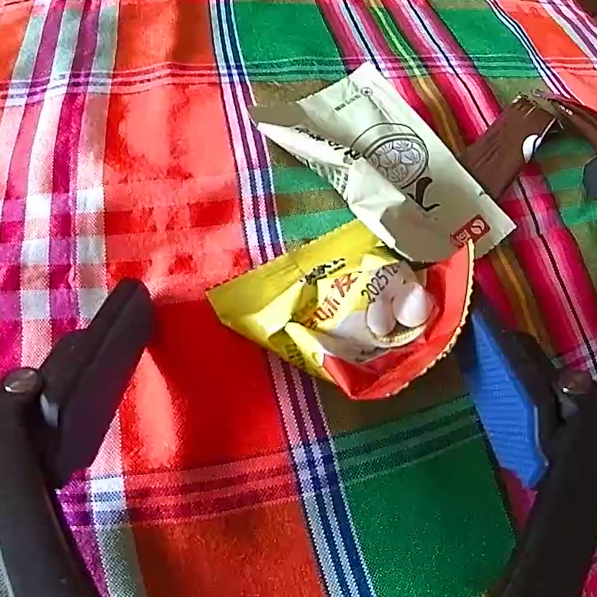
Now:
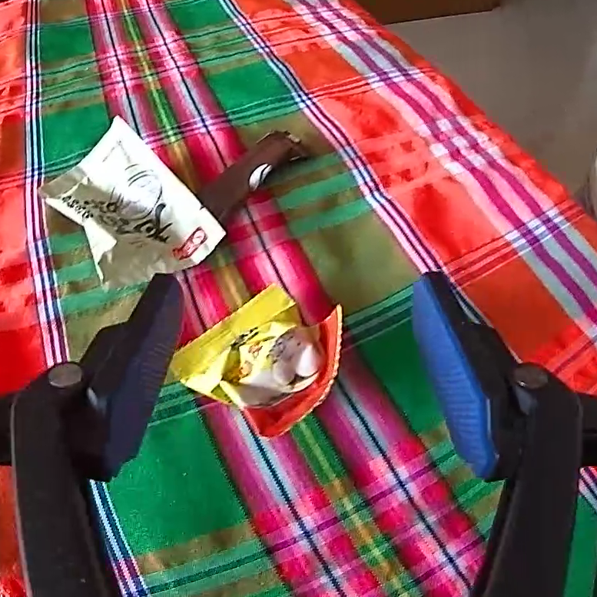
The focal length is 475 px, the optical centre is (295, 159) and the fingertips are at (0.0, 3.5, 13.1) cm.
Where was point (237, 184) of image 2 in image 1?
[507, 150]
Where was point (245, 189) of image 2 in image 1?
[518, 158]
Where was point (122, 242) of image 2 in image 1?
[409, 201]
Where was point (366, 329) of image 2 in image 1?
out of view
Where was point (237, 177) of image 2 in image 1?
[506, 142]
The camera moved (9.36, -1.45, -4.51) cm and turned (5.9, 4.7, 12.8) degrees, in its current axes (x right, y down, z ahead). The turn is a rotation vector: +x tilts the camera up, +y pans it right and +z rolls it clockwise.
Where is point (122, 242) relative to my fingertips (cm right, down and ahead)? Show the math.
Same point in image 1: (409, 201)
Lens distortion: small
With the camera's turn undone = (409, 201) rotated by (-5.9, -4.7, -12.8) degrees = (382, 227)
Shift in x = 382 - 122 = 260 px
Pixels from centre = 382 - 295 = 87 px
Depth = (focal length * move right - pixels from centre * move ahead) / shift = (475 * 9.36 - 87 * (-4.51)) / 260 = (4446 - (-392.37)) / 260 = 4838.37 / 260 = 18.6 cm
Right of the camera: about -7.2 cm
Down from the camera: about 3.4 cm
From the fingertips = (right, down, depth) - fingertips = (-7.2, 3.4, 18.6) - (0.0, 3.5, 13.1) = (-7.2, -0.1, 5.5) cm
Between the fingers? no
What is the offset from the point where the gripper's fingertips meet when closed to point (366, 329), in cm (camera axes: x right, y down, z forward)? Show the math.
Same point in image 1: out of view, so can't triangulate
Depth by eye: about 17.6 cm
Right of the camera: about 2.8 cm
Down from the camera: about 6.6 cm
From the fingertips = (right, down, depth) - fingertips = (2.8, 6.6, 17.6) - (0.0, 3.5, 13.1) = (2.8, 3.1, 4.5) cm
Between the fingers? no
